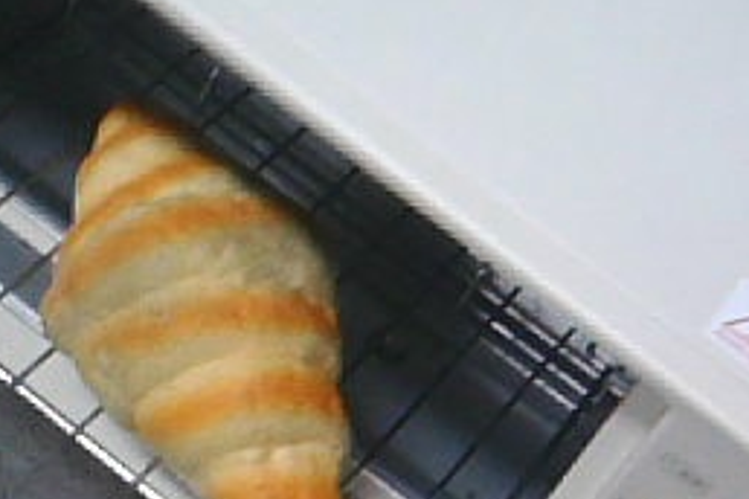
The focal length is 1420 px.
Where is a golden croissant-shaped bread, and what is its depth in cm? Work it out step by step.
Position in the image: (187, 303)
Edges: (132, 428), (311, 241)
Apparent span = √((311 − 132)² + (428 − 241)²) = 259 px
Physical span ≈ 7.1 cm
Distance from the camera = focal length × physical span ÷ apparent span = 1420 × 7.1 ÷ 259 = 38.9 cm
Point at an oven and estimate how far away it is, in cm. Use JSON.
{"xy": [683, 175], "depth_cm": 35.8}
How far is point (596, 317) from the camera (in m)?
0.325
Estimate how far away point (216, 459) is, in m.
0.386
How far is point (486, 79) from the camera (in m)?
0.353
